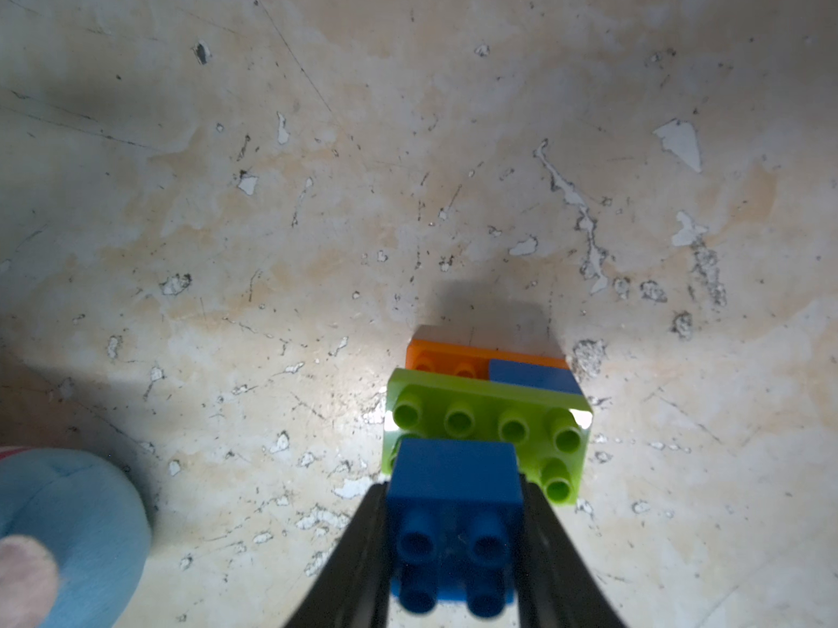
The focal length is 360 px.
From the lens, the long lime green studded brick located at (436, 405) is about 111 millimetres away.
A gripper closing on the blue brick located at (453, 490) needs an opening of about 29 millimetres.
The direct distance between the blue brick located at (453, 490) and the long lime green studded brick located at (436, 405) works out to 31 millimetres.
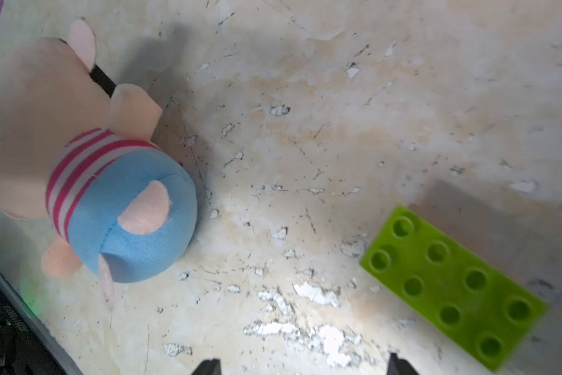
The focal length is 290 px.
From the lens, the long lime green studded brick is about 109 millimetres away.
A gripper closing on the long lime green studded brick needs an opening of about 30 millimetres.
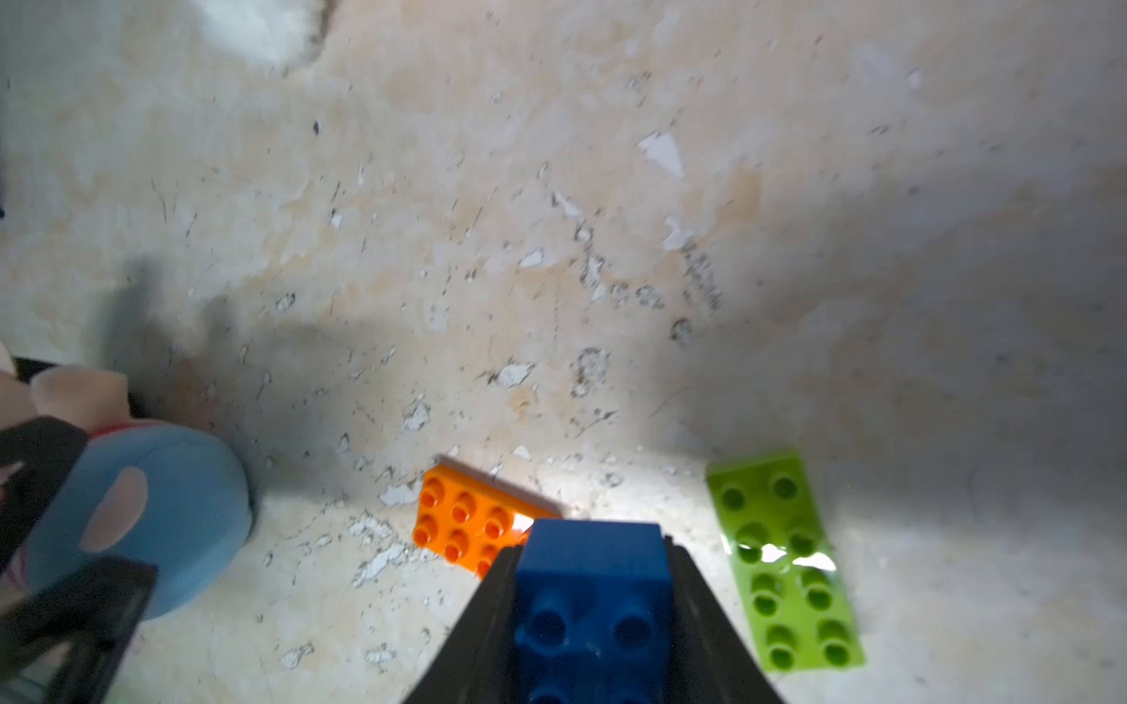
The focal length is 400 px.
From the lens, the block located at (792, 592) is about 127 millimetres away.
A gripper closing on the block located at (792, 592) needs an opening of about 31 millimetres.
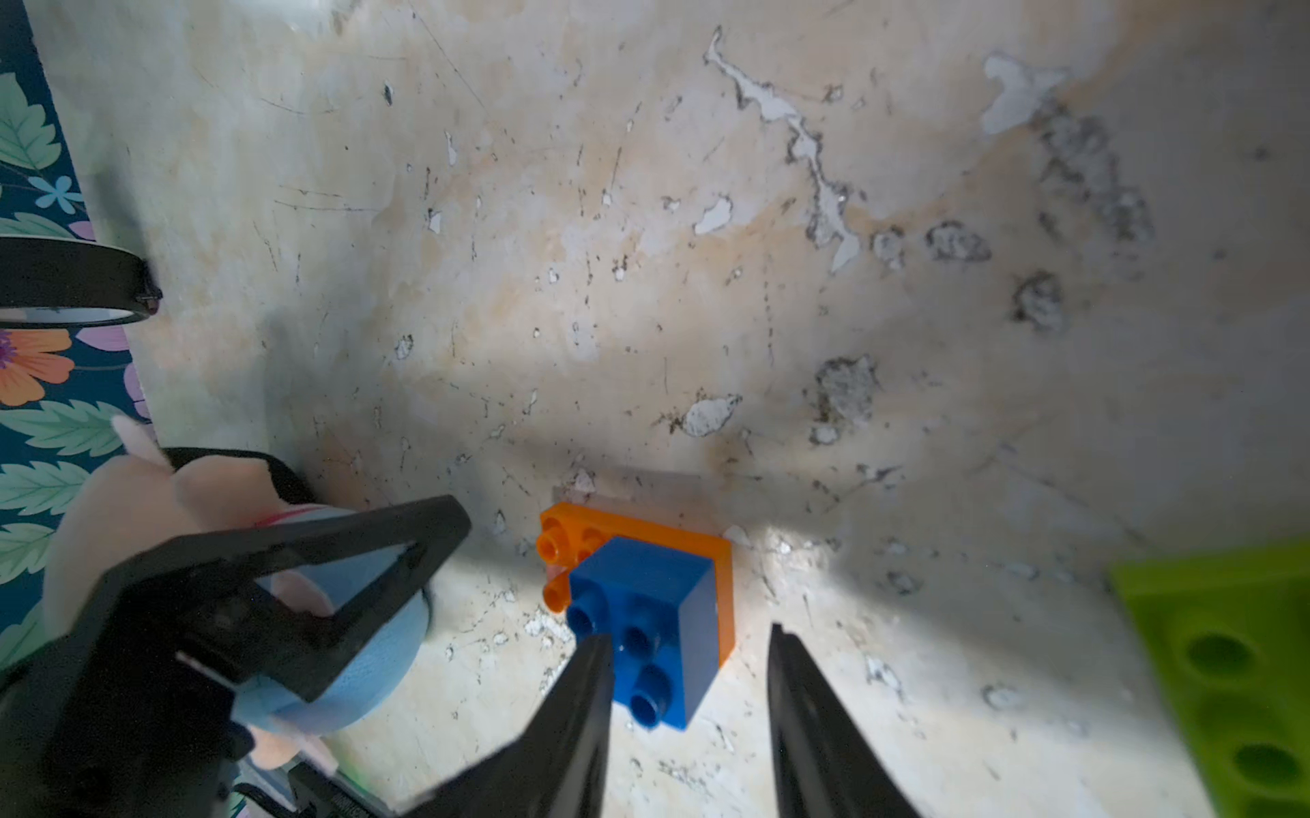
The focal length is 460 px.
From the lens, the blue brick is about 102 millimetres away.
